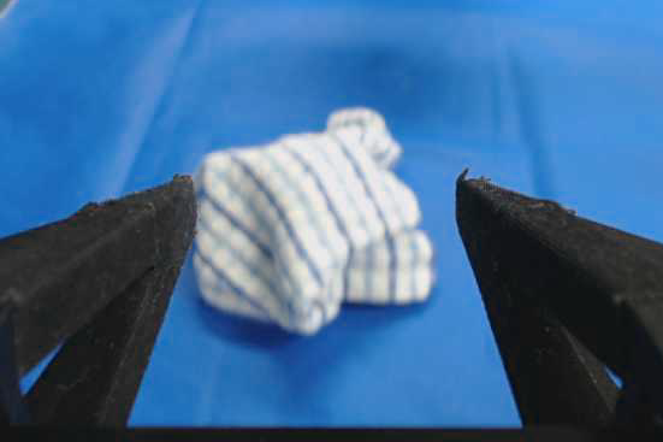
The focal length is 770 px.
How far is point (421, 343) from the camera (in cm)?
43.3
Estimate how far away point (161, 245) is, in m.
0.14
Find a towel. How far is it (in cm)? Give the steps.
Position in the image: (307, 223)
Edge pixels: (194, 265), (414, 195)
Apparent span = √((414 − 194)² + (265 − 195)²) = 231 px
Real span ≈ 13.8 cm
Depth = focal length × real span / apparent span = 770 × 13.8 / 231 = 46.0 cm
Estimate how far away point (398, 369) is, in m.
0.42
